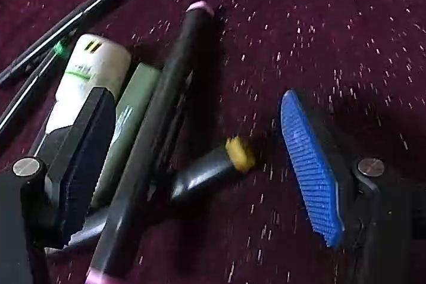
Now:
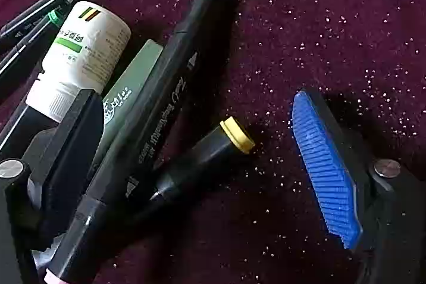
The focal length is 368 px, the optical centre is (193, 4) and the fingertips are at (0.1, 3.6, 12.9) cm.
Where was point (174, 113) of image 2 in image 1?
[179, 124]
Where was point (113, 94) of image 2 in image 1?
[121, 109]
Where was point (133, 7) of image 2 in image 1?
[130, 33]
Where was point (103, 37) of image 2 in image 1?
[108, 64]
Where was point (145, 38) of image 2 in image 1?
[144, 62]
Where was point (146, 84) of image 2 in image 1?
[150, 103]
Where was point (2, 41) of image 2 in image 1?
[14, 75]
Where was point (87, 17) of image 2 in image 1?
[91, 49]
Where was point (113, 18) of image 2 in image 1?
[115, 46]
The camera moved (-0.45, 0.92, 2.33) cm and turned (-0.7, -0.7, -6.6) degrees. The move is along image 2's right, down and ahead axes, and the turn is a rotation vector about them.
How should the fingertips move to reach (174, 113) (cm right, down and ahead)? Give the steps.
Match in image 1: (179, 124)
Lens distortion: small
With the camera's turn undone = (179, 124) rotated by (0.7, 0.7, 6.6) degrees = (170, 117)
Disparity in x = 170 - 174 = -4 px, too small to triangulate
Depth ≈ 13.4 cm
Right of the camera = (x - centre x) × depth / focal length = (174 - 193) × 13.4 / 368 = -0.7 cm
Down from the camera = (y - centre y) × depth / focal length = (113 - 4) × 13.4 / 368 = 4.0 cm
From the fingertips = (right, down, depth) - fingertips = (-0.7, 4.0, 13.4) - (0.1, 3.6, 12.9) = (-0.8, 0.4, 0.5) cm
Between the fingers? yes
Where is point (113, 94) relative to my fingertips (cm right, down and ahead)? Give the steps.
Match in image 1: (121, 109)
Lens distortion: small
With the camera's turn undone = (121, 109) rotated by (0.7, 0.7, 6.6) degrees = (115, 95)
Disparity in x = 115 - 113 = 2 px, too small to triangulate
Depth ≈ 15.3 cm
Right of the camera ≈ -3.5 cm
Down from the camera ≈ 3.9 cm
From the fingertips = (right, down, depth) - fingertips = (-3.5, 3.9, 15.3) - (0.1, 3.6, 12.9) = (-3.6, 0.3, 2.4) cm
Between the fingers? no
